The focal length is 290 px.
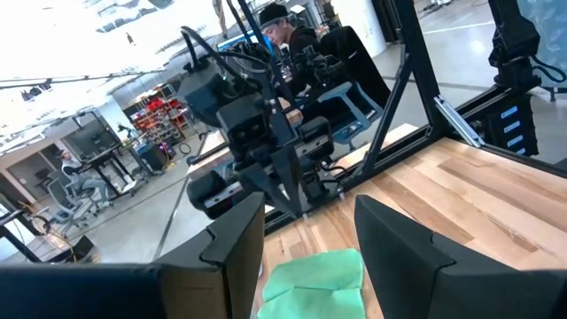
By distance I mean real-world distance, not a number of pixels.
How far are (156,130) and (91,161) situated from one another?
1205 millimetres

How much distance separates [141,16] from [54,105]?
78.94 inches

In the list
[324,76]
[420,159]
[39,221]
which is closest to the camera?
[420,159]

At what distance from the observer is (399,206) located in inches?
23.55

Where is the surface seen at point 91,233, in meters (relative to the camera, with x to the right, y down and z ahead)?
(-3.143, 1.167, 4.612)

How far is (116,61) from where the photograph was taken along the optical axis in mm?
4718

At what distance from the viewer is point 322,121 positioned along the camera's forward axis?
36.4 centimetres

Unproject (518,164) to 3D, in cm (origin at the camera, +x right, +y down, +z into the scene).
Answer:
(44.7, 0.5, 54.2)

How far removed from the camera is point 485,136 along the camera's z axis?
74.6 cm

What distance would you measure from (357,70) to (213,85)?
1.434m

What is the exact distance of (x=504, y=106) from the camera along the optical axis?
28.44 inches

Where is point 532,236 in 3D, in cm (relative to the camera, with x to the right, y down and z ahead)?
(36.1, 10.9, 41.3)

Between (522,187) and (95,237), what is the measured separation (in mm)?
5268

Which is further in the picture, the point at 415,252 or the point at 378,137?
the point at 378,137

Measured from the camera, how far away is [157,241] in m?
3.168

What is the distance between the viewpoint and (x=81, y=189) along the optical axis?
194.68 inches

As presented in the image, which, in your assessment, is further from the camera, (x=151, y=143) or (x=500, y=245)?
(x=151, y=143)

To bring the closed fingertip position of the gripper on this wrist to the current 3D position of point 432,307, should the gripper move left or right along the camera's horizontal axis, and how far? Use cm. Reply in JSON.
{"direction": "right", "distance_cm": 2.1}

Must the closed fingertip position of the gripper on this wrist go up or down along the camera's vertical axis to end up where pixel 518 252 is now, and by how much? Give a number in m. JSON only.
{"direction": "down", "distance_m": 0.110}

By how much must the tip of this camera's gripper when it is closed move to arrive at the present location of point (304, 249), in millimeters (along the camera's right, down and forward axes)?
(32, 173, 518)

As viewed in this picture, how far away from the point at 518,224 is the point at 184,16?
219.65 inches

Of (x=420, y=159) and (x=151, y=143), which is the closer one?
(x=420, y=159)

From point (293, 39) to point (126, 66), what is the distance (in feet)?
13.559

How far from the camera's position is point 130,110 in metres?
5.195

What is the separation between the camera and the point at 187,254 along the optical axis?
0.063m

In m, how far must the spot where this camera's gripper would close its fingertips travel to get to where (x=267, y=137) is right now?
0.242

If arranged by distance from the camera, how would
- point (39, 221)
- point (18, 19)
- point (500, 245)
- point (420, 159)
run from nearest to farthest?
point (500, 245) < point (420, 159) < point (18, 19) < point (39, 221)
